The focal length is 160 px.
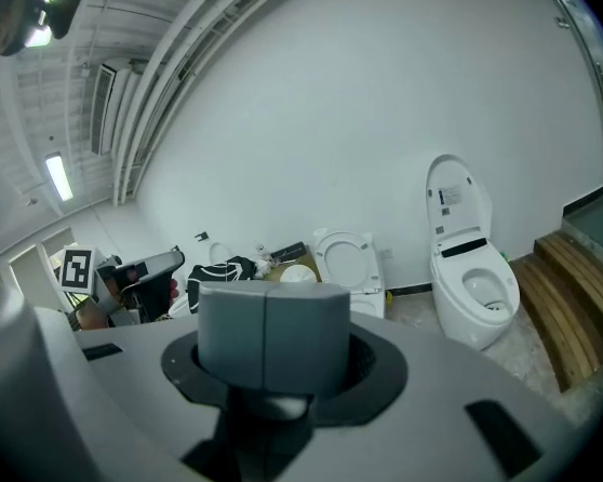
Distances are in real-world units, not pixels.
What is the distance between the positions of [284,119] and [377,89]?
0.632 m

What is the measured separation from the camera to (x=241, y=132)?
1094 millimetres

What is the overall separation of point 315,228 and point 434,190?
2.782 ft

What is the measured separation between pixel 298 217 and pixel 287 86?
965mm

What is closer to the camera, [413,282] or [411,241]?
[411,241]

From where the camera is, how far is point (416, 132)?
2.392 feet

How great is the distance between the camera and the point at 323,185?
1092 mm

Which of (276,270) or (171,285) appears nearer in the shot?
(171,285)

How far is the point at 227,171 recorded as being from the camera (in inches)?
51.64

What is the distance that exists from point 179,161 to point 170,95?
2.445 ft

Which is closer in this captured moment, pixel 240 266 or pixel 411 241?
pixel 240 266

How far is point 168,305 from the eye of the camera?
210mm

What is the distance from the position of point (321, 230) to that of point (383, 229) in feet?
1.457

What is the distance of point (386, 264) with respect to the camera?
1204mm

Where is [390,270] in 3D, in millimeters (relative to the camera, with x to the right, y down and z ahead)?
(700, 240, 1213)

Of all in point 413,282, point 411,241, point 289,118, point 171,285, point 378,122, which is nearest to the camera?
point 171,285

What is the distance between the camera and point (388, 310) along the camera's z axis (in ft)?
3.959

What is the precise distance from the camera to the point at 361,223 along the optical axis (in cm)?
112.3

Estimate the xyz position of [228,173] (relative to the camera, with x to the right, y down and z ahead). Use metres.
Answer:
(-0.659, -0.609, 1.317)

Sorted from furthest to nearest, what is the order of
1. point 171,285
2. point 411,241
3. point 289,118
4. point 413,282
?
1. point 413,282
2. point 411,241
3. point 289,118
4. point 171,285

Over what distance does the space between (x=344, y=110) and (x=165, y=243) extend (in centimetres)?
346.9

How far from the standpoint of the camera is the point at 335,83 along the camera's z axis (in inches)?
29.04

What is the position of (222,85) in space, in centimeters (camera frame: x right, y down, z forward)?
(-64.8, -129.4, 92.5)
